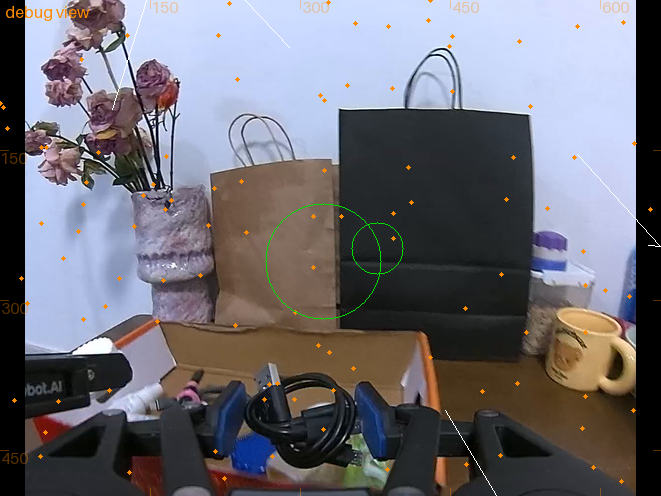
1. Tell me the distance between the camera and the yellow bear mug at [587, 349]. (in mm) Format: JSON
{"estimate_mm": 336}
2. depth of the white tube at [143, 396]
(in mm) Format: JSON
{"estimate_mm": 321}
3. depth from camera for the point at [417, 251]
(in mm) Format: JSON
{"estimate_mm": 451}
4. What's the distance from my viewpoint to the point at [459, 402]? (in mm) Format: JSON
{"estimate_mm": 350}
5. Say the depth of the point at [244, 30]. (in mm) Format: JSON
{"estimate_mm": 553}
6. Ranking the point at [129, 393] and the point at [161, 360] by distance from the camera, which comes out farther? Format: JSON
{"estimate": "point at [161, 360]"}
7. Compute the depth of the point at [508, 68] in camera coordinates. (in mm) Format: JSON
{"estimate_mm": 482}
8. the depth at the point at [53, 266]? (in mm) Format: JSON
{"estimate_mm": 738}
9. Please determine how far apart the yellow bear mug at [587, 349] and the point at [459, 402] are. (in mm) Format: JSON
{"estimate_mm": 172}
